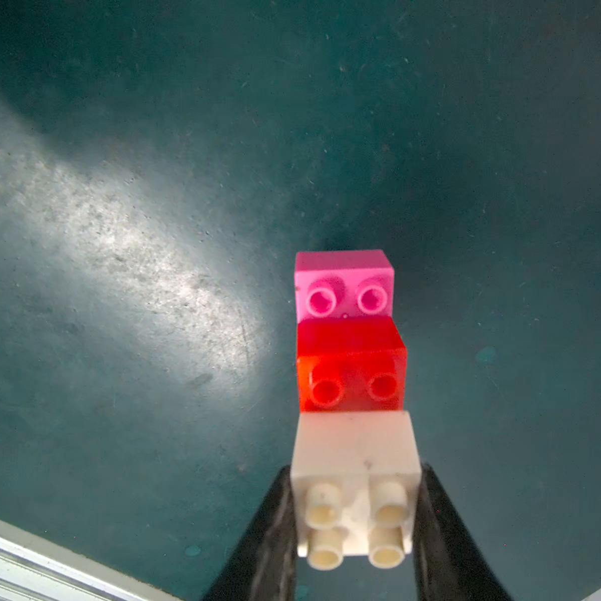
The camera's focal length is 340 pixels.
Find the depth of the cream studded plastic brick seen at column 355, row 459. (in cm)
~8.7 cm
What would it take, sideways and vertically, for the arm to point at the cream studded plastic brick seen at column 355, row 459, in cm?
0.2 cm to the right, then 1.4 cm up
